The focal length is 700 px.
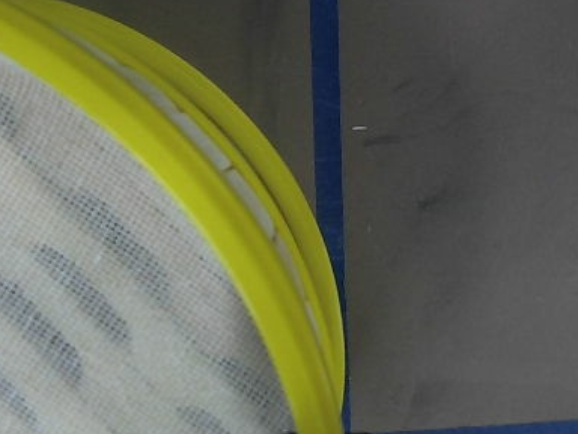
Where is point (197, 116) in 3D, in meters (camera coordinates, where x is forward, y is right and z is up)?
(0.154, -0.020, 0.022)

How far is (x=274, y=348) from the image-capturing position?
0.127 meters

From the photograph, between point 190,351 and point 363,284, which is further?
point 363,284

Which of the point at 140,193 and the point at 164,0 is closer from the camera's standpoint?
the point at 140,193

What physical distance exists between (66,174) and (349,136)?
0.129m

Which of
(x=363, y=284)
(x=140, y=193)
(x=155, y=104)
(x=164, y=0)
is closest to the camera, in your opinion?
(x=155, y=104)

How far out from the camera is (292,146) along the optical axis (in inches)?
10.04

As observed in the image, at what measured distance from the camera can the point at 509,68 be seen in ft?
0.842

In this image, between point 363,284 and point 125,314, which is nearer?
point 125,314

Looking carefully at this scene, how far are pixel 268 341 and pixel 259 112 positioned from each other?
14.0 centimetres

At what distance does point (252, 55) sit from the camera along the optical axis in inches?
9.83

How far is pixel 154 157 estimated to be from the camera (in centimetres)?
12.2

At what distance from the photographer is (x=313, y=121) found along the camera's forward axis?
0.255 meters

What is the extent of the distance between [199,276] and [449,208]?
13.7cm

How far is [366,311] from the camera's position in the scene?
268 millimetres

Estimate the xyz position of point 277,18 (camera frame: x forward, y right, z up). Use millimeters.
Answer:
(248, -4, 71)

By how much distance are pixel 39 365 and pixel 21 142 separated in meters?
0.052

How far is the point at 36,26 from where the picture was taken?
0.405 feet

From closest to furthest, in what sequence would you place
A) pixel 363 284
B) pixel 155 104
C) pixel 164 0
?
pixel 155 104 < pixel 164 0 < pixel 363 284

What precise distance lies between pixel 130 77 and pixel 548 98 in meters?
0.182

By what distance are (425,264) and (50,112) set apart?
0.535ft

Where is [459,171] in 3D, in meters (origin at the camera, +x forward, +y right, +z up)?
(0.261, 0.064, 0.017)

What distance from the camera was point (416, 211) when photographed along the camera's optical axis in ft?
0.862
